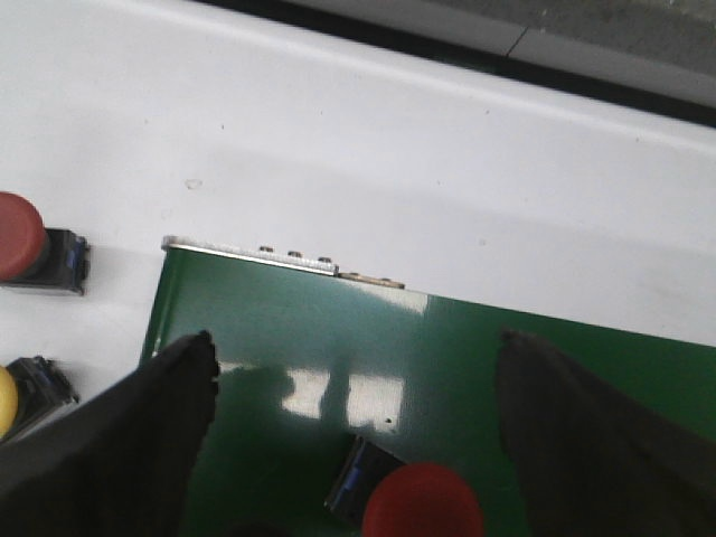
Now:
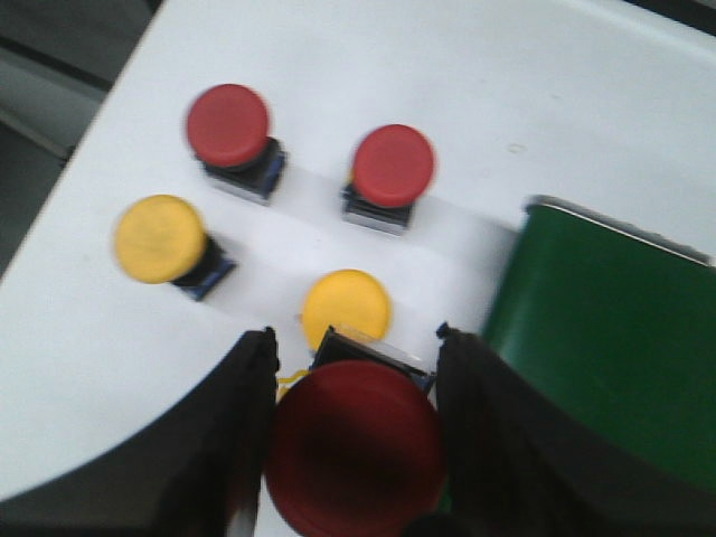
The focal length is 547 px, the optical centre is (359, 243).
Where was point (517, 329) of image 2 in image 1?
hidden
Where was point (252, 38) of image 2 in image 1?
out of view
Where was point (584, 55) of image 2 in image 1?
[247, 82]
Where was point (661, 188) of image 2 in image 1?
[338, 194]
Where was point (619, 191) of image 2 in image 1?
[300, 205]
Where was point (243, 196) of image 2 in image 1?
out of view
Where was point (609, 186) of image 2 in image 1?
[289, 202]
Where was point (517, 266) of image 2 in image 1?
[155, 312]
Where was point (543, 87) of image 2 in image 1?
[211, 120]
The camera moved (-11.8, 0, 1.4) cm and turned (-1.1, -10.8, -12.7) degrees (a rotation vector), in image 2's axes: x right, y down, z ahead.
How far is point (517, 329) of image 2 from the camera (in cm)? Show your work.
Same point in image 1: hidden, so can't triangulate
Estimated depth ≈ 23.5 cm
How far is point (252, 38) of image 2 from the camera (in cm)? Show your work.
Same point in image 1: out of view, so can't triangulate
Estimated depth ≈ 33.2 cm
